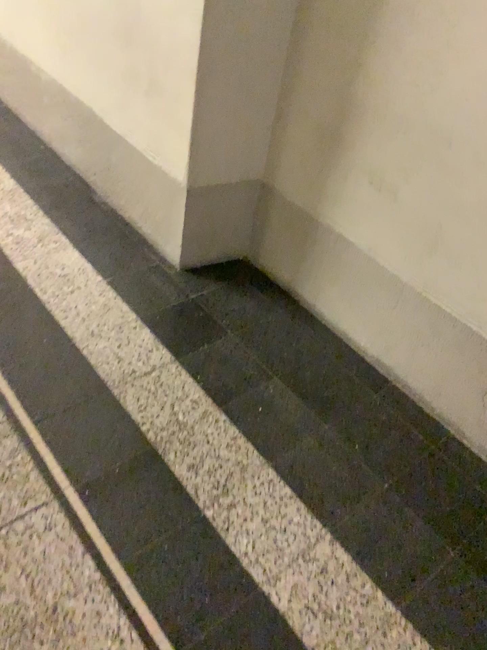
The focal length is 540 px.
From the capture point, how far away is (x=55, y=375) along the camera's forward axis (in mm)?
1393

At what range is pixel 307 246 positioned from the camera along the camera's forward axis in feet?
5.49

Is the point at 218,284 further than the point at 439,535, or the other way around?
the point at 218,284

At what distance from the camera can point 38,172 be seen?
2.13 meters

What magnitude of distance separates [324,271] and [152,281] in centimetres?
55

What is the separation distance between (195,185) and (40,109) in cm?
107

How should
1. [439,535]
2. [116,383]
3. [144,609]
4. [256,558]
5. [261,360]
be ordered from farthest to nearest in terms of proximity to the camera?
1. [261,360]
2. [116,383]
3. [439,535]
4. [256,558]
5. [144,609]

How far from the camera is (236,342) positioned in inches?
62.7

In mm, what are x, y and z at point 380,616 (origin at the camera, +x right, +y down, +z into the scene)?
(275, 595, 1073)

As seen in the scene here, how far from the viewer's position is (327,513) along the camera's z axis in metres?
1.23

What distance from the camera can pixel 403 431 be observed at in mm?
1438

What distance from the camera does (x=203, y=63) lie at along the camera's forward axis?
54.2 inches

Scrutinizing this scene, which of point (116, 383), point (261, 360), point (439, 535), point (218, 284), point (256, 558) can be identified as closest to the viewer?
point (256, 558)

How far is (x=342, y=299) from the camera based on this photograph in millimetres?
1629

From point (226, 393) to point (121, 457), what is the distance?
0.33 m

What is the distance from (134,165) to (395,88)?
92 centimetres

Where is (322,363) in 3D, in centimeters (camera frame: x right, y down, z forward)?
(23, 13, 158)

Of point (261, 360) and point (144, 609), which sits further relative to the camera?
point (261, 360)

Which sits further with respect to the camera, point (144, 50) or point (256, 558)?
point (144, 50)

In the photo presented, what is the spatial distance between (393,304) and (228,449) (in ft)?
1.96

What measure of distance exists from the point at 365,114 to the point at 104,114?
96 centimetres

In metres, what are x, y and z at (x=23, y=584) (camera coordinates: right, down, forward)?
(-0.42, 0.50, 1.02)

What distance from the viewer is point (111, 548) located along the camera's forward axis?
1.10 m
